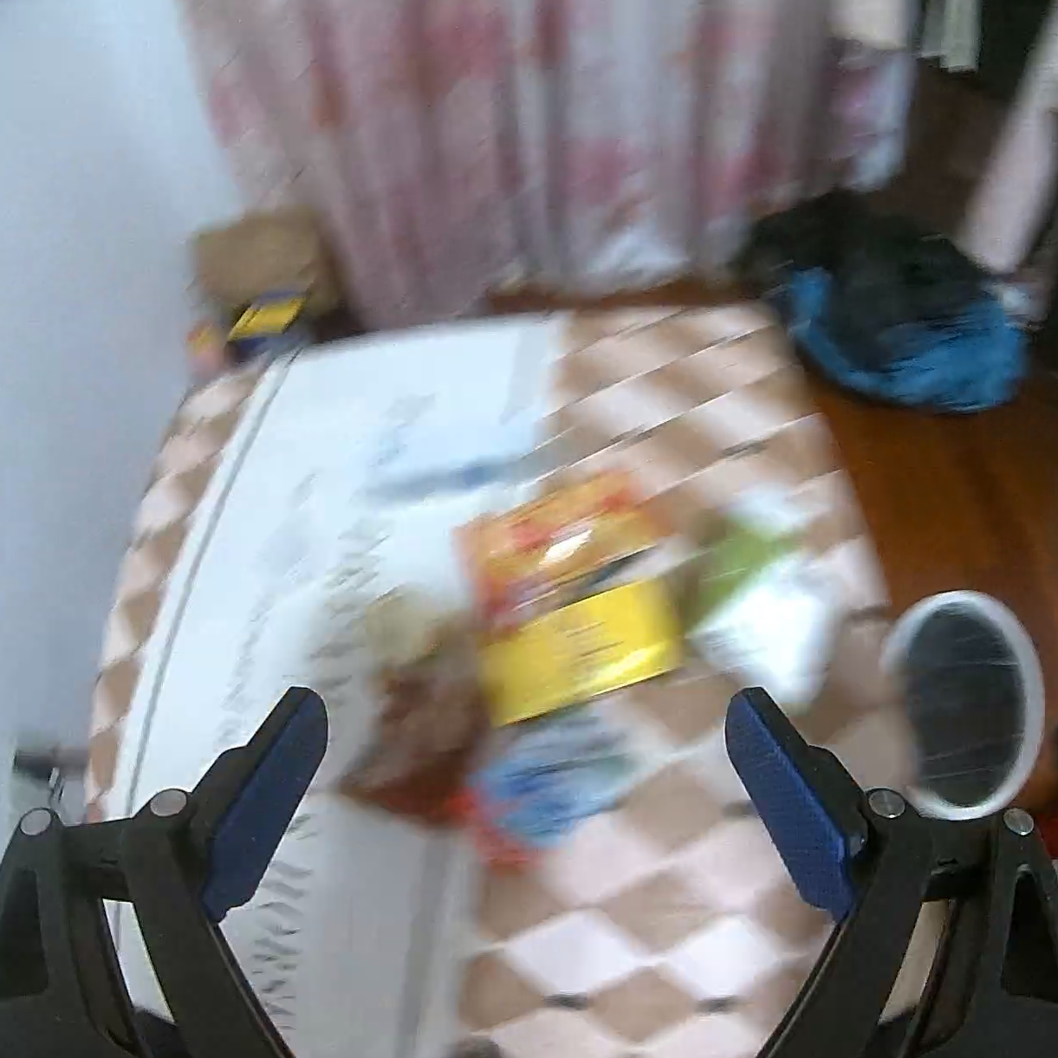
**Sweeping upward from the bottom border of the picture, would the blue wrapper at (554, 778) be reached after the orange wrapper at (562, 535)?**
No.

**If this photo were mirrored left to right, would the part of the brown paper bag at (259, 254) end up on the left half?**
No.

